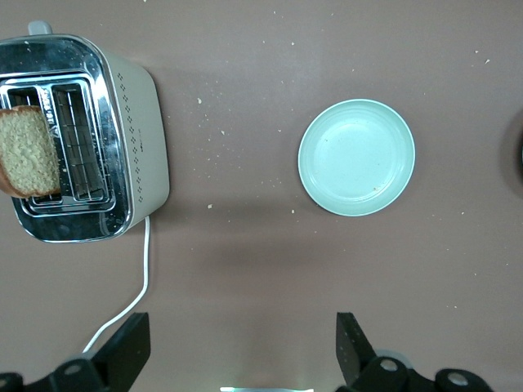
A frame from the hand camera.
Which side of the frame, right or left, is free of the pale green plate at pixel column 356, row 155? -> left
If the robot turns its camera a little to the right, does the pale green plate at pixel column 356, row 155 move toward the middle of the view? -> yes
